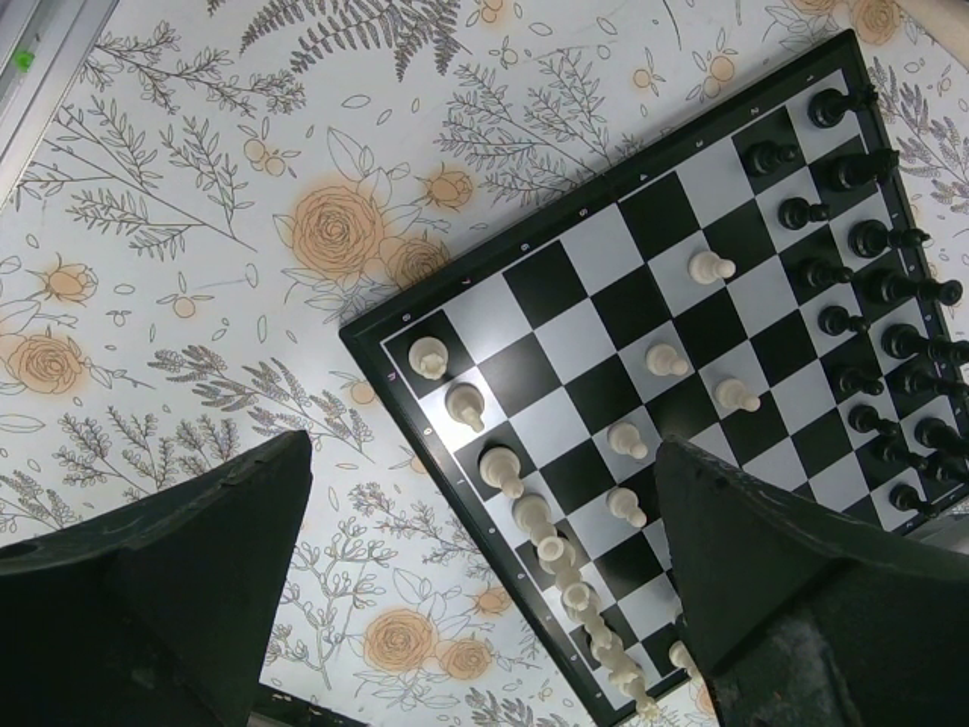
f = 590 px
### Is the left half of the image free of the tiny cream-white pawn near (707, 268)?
yes

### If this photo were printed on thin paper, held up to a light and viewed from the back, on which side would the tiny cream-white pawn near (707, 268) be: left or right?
left

